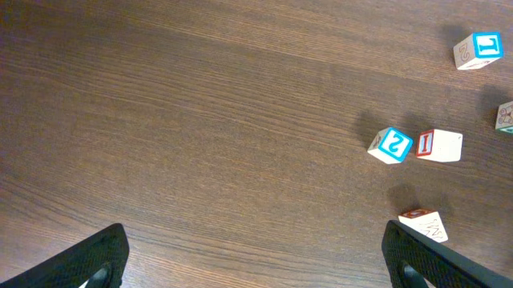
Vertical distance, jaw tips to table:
21.8 cm
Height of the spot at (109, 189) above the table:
0.0 cm
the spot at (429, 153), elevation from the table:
2.7 cm
